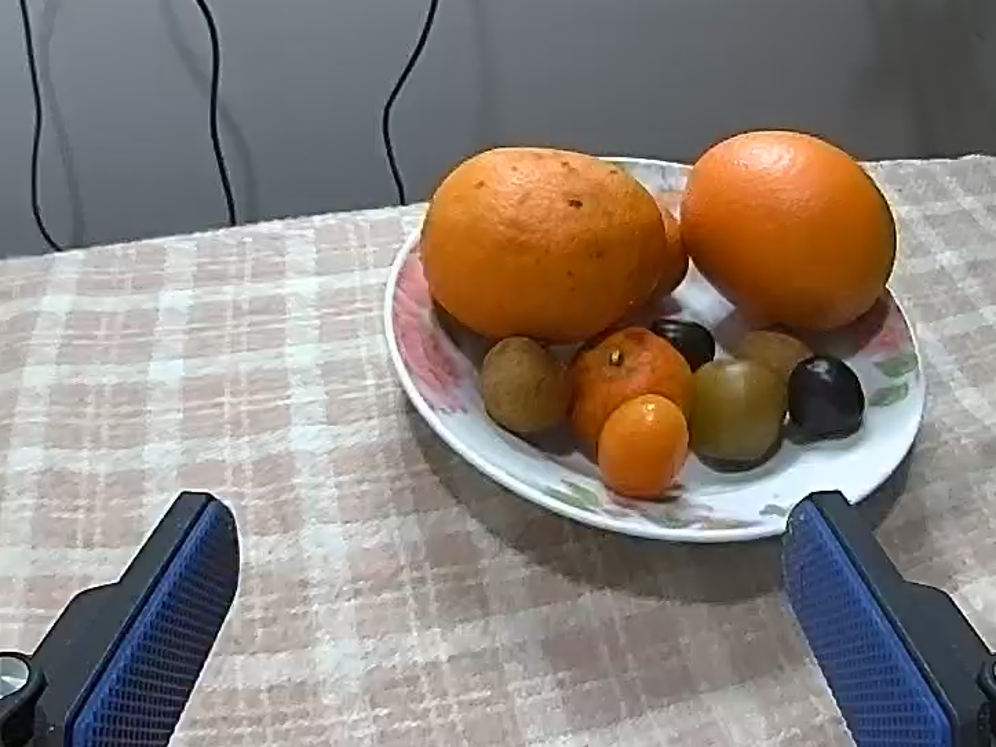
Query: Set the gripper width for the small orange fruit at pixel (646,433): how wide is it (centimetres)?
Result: 2.4 centimetres
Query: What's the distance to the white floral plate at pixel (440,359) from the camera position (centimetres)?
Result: 25.5 centimetres
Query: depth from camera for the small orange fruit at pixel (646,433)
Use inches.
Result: 8.4 inches
